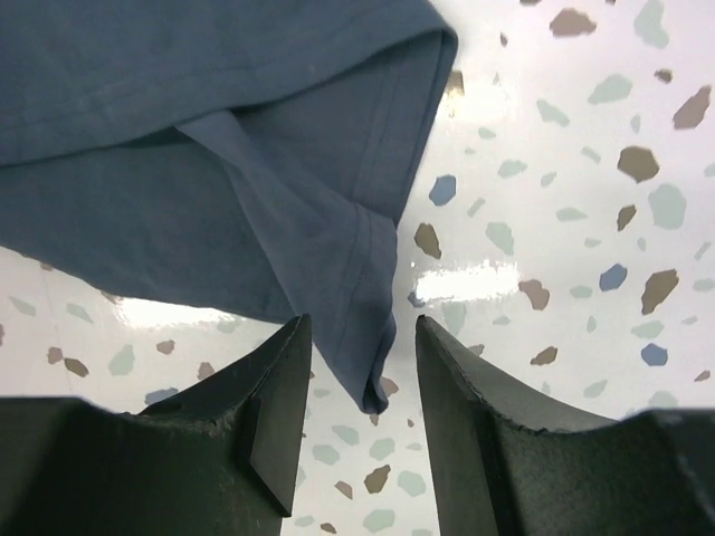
Input: Tell me whether the spot at pixel x=221, y=118 is closer to the camera than the spot at pixel x=591, y=258.
Output: yes
Input: Could you tell me how far apart the spot at pixel x=361, y=154 and the spot at pixel x=439, y=35 really are? No need to be exact. Tell me briefly.
Output: ~6 centimetres
Input: depth of the spot at pixel x=655, y=370
No need to be exact. Tell me briefly.
Output: Looks like 24 centimetres.
Input: How far from the camera would you say the spot at pixel x=439, y=35 is? No need to be exact. Tell me briefly.
Output: Somewhere near 20 centimetres.
Input: What is the distance between the camera and the spot at pixel x=2, y=181? No need to be exact. Tell me briefly.
Output: Roughly 21 centimetres from the viewpoint.
Input: Could you estimate how far the spot at pixel x=361, y=154 is from the camera? No need to be exact. Tell me briefly.
Output: The spot at pixel x=361, y=154 sits about 21 centimetres away.
Input: Estimate the distance between the camera and the spot at pixel x=297, y=298. No need to be exact. Tell me briefly.
Output: Depth: 19 centimetres.
